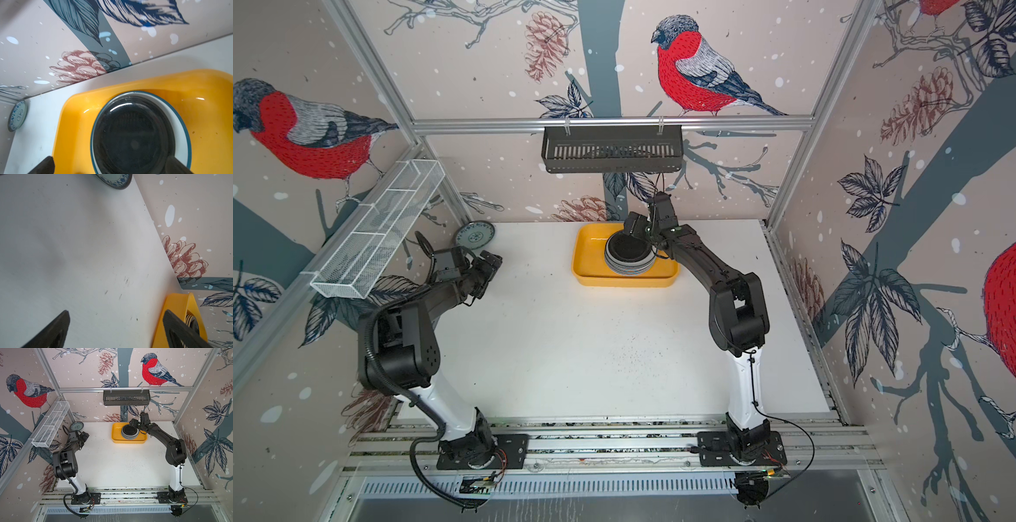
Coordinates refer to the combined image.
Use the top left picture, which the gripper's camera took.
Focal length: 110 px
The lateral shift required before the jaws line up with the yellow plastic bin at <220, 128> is 187 mm to the right.
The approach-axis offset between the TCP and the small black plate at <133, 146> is 89 mm.
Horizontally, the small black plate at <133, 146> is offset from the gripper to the right.
